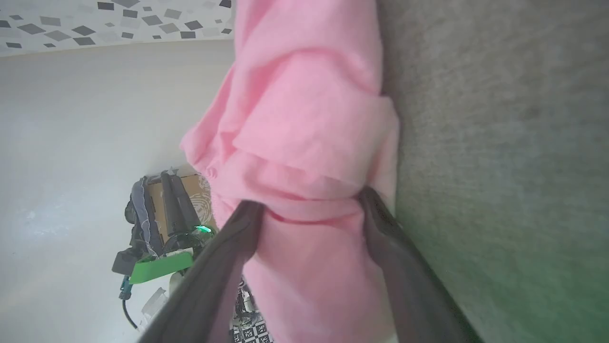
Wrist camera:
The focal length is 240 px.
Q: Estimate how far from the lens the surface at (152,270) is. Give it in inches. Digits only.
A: 10.9
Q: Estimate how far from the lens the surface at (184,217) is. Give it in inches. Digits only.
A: 13.5
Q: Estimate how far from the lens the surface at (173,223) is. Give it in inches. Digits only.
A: 13.6
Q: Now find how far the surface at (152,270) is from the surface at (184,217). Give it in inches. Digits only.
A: 3.3
